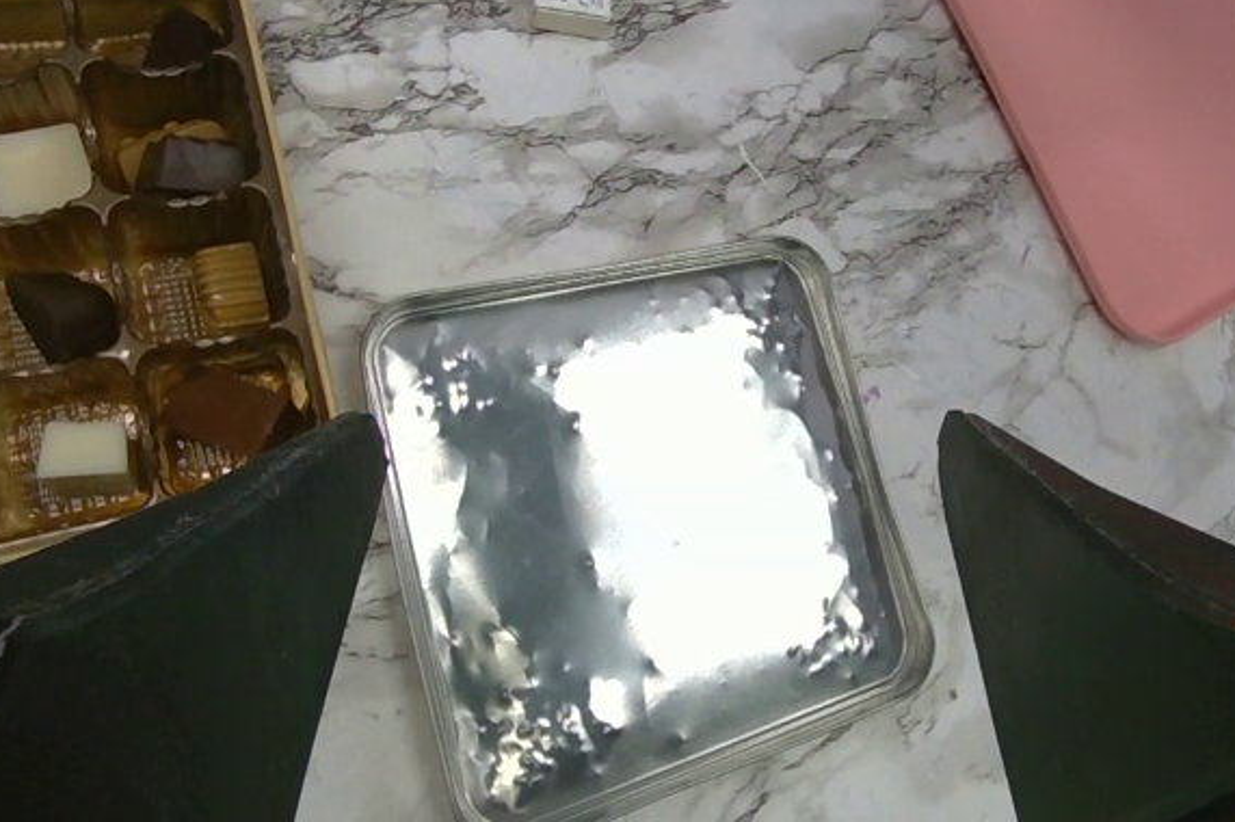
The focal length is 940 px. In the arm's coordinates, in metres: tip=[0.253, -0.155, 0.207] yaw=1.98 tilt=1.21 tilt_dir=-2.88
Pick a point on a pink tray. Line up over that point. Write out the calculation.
Pink tray: at (1175, 135)
Spot straight below the gripper: (479, 530)
Offset right in the image ~ 0.351 m
Offset up in the image ~ 0.213 m
Image right, in the arm's axes = (cos(yaw), sin(yaw)) = (cos(1.98), sin(1.98)) = (-0.398, 0.917)
Image up, in the arm's axes = (-sin(yaw), cos(yaw)) = (-0.917, -0.398)
Move = offset right * image right + offset up * image up = 0.351 * (-0.398, 0.917) + 0.213 * (-0.917, -0.398) = (-0.335, 0.237) m
Target = tip + move = (0.253, -0.155) + (-0.335, 0.237) = (-0.082, 0.082) m
Distance to move = sqrt((-0.335)**2 + 0.237**2) = 0.410 m
Lined up before the move (within 0.02 m)? 0.410 >= 0.02, so no
